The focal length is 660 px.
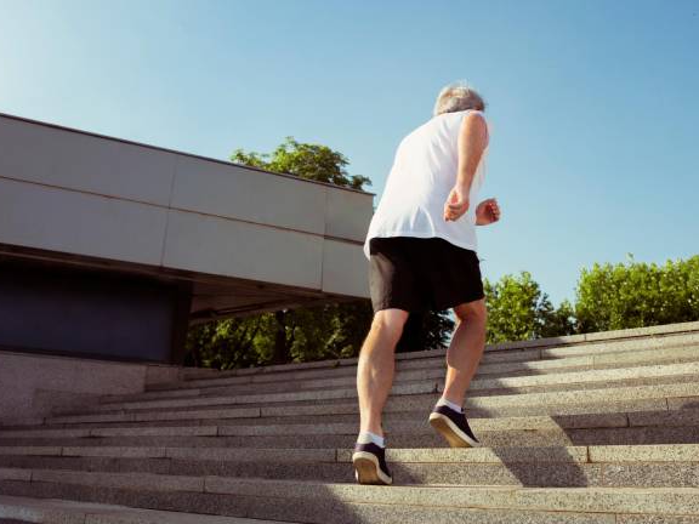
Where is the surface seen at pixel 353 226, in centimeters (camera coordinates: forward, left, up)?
(1252, -9, 68)

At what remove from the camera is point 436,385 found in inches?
203

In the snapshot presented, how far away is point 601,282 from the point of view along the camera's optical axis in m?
33.2

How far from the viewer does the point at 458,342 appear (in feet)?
9.86

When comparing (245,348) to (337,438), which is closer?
(337,438)

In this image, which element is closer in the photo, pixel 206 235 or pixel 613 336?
pixel 613 336

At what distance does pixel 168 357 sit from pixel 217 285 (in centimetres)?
157

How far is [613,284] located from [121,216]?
27811mm

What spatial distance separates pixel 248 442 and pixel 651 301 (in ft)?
100

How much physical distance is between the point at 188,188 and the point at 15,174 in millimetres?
2565

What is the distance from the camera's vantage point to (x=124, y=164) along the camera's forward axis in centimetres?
1114

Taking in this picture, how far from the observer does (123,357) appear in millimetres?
10721

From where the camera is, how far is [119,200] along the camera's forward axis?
10940 millimetres

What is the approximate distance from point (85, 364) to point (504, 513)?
917cm

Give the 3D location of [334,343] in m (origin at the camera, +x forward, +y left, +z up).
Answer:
(22.91, 0.51, -2.82)

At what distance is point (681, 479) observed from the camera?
2468 millimetres

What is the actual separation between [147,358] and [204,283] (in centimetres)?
161

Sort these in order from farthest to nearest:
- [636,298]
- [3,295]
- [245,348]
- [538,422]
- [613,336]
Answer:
[636,298] > [245,348] > [3,295] > [613,336] > [538,422]

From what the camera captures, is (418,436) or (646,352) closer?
(418,436)

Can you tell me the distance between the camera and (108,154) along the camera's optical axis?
11.1m

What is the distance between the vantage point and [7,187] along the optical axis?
34.1ft

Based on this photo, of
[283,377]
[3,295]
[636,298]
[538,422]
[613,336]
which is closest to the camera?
[538,422]

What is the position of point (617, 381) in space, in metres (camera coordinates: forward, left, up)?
(4.38, -1.81, -0.81)
